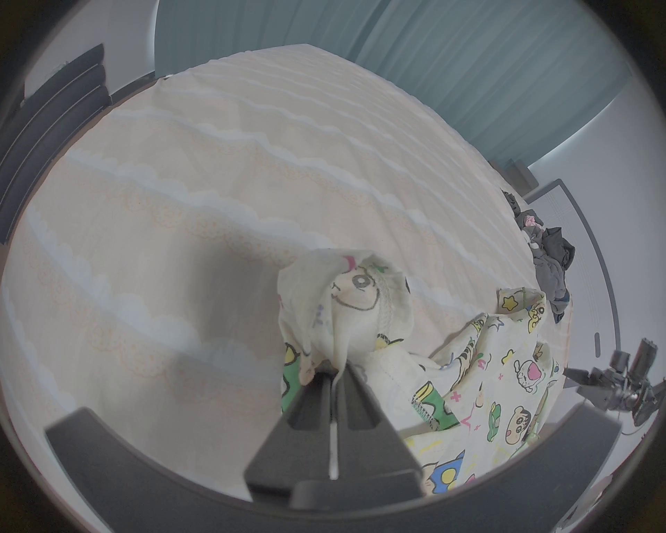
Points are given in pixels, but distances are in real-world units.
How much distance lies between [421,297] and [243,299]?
12.8 cm

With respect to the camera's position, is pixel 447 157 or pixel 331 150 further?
pixel 447 157

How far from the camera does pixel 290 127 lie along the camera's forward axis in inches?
6.19

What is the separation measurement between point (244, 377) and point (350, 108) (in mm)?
362

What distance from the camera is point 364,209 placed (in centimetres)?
14.7

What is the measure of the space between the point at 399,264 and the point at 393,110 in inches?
16.99

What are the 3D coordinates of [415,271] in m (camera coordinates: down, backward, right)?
(0.004, -0.143, 0.070)

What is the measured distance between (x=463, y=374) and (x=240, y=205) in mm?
201

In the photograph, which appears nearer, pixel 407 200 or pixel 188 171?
pixel 188 171

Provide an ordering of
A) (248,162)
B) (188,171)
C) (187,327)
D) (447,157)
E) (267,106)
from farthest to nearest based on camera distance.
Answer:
(447,157)
(267,106)
(248,162)
(188,171)
(187,327)

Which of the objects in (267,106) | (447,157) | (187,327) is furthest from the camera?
(447,157)

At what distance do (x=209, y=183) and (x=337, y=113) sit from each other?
21.6 centimetres

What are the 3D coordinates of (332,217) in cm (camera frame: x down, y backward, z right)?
(-3.7, -13.0, 0.0)

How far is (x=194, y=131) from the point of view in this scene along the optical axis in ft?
0.367

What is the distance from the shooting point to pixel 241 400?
66 millimetres

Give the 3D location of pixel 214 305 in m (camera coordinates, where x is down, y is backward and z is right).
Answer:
(0.020, -0.080, -0.060)

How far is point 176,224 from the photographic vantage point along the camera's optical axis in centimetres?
8.5

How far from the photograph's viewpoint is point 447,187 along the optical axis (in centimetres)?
25.4

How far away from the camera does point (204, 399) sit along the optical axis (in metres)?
0.060

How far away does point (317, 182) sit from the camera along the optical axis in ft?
0.455

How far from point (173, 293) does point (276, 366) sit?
0.065 metres

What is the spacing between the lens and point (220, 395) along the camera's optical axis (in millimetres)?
64

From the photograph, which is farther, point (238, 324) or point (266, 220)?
point (266, 220)
